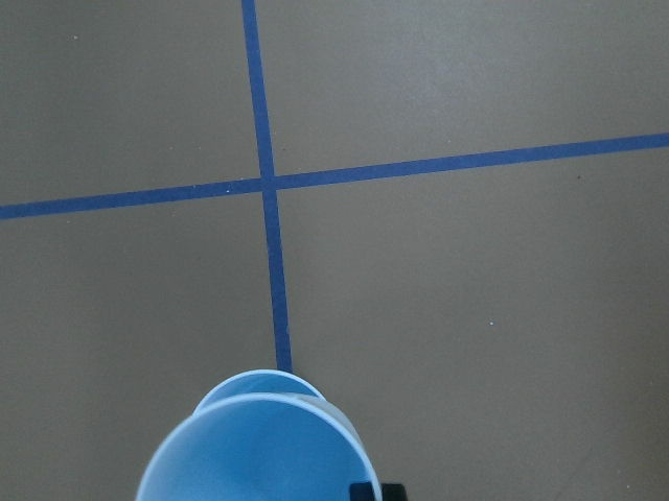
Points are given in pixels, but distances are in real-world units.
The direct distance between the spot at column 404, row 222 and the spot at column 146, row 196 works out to 18.1 cm.
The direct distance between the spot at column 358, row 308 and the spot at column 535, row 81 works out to 20.9 cm.
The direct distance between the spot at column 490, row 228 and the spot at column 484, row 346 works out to 8.0 cm.
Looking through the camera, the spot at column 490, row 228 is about 33.3 cm away.
